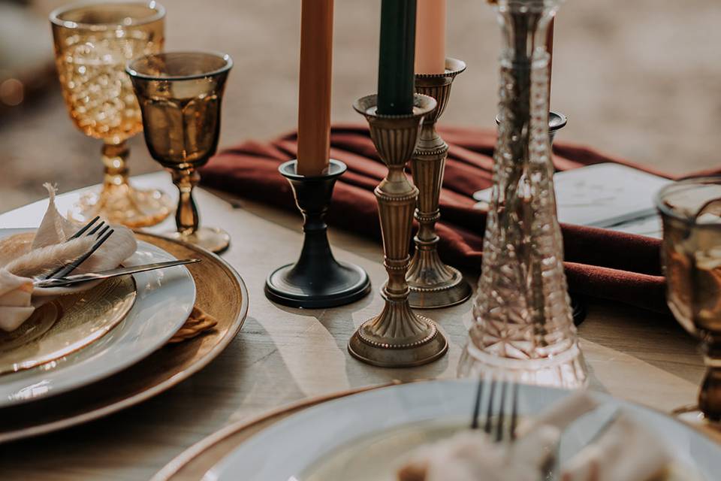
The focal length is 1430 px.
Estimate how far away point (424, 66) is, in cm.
113.0
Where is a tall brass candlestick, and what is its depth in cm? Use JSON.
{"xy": [397, 220], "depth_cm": 104.1}
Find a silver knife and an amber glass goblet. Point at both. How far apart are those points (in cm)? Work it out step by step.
Silver knife: at (110, 273), depth ≈ 108.5 cm
Amber glass goblet: at (183, 125), depth ≈ 126.6 cm
Gap in the image plane ≈ 13.1 cm
Depth gap = 126.6 - 108.5 = 18.1 cm
Total distance = √(gap in the image plane² + depth gap²) = √(13.1² + 18.1²) = 22.3 cm
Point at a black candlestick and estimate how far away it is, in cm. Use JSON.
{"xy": [316, 251], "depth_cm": 119.0}
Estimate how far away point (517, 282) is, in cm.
96.4
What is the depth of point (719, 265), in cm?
93.6
